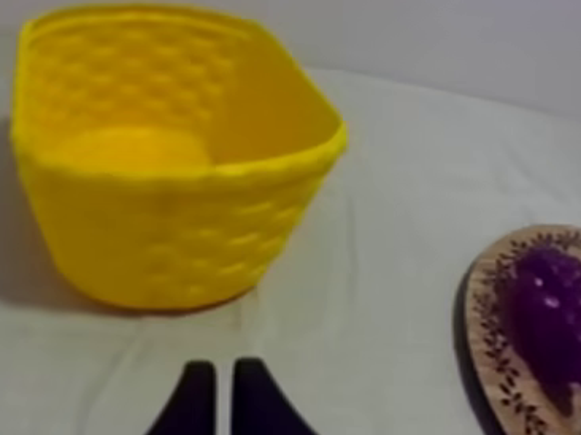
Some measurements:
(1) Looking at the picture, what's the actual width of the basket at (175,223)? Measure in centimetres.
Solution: 17.7 centimetres
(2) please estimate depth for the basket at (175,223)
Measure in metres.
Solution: 0.315 metres
